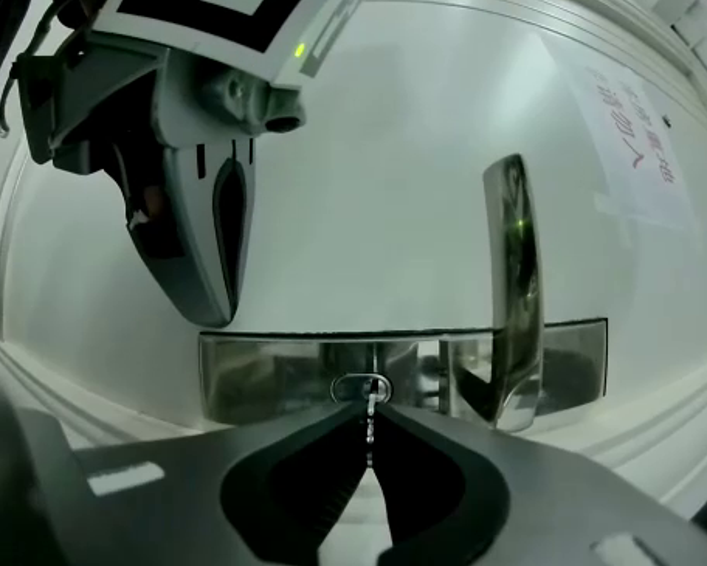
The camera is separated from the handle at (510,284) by 0.083 metres.
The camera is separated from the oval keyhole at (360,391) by 0.138 metres.
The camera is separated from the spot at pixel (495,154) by 0.160 metres.
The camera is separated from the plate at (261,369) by 0.153 metres.
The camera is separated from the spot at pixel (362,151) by 0.174 metres.
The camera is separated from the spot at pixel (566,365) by 0.126 metres.
